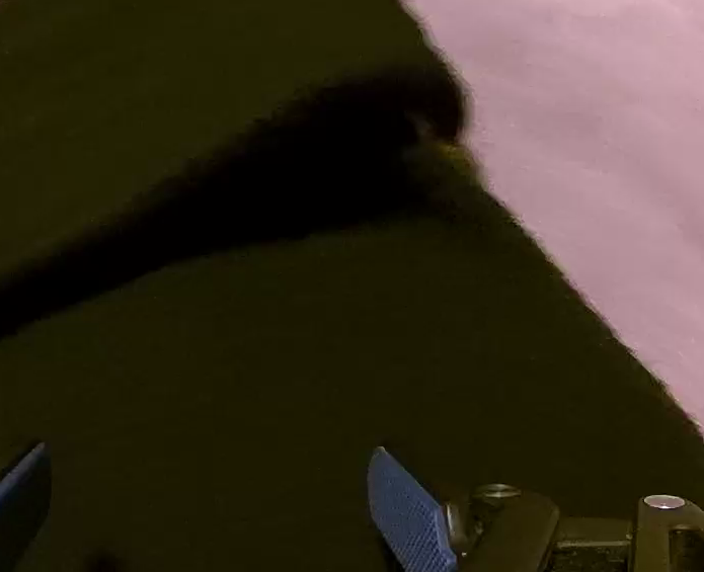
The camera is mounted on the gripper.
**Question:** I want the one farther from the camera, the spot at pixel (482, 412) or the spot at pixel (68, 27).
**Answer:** The spot at pixel (68, 27).

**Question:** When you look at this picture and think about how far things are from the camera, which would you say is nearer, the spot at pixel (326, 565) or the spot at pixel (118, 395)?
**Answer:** The spot at pixel (326, 565).

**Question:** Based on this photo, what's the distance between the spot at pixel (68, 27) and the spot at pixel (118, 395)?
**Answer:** 20.9 centimetres.

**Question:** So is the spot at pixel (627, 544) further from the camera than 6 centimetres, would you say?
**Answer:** Yes.

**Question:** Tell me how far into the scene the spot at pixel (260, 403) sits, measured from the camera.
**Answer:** 19.1 centimetres.

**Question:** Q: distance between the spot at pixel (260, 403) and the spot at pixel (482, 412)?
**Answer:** 5.6 centimetres.

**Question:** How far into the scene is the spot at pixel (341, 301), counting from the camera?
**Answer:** 20.7 centimetres.

